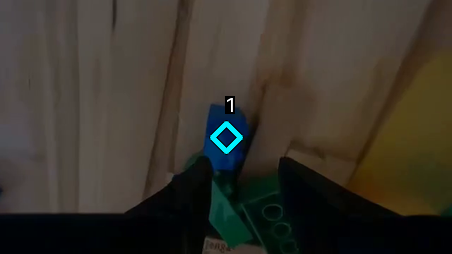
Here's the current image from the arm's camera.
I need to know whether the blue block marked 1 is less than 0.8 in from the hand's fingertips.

no

